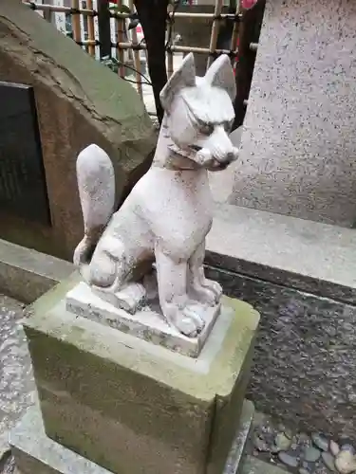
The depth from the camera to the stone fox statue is 1.19 m.
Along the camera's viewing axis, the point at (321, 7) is 1.51 m out.
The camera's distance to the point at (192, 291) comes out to 1.32 m.
